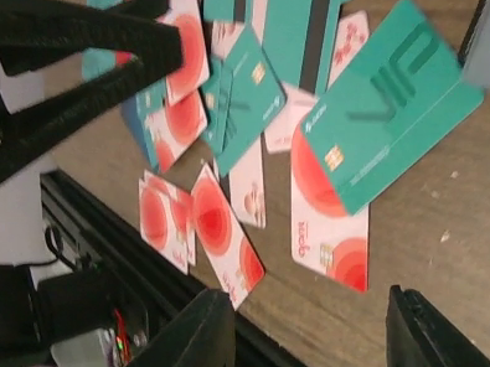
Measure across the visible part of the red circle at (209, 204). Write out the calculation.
True size ~ 5.3 cm
Endpoints: (205, 177), (218, 254)
Size in the image = sqrt((218 - 205)**2 + (254 - 177)**2) = 78 px
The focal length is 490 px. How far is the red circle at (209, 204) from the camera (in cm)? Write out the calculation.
Depth = focal length * true size / size in the image = 490 * 5.3 / 78 = 33.3 cm
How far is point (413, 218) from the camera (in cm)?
20.1
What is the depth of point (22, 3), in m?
0.135
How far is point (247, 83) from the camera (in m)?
0.277
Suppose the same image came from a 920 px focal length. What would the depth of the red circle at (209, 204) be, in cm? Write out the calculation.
Depth = focal length * true size / size in the image = 920 * 5.3 / 78 = 62.5 cm
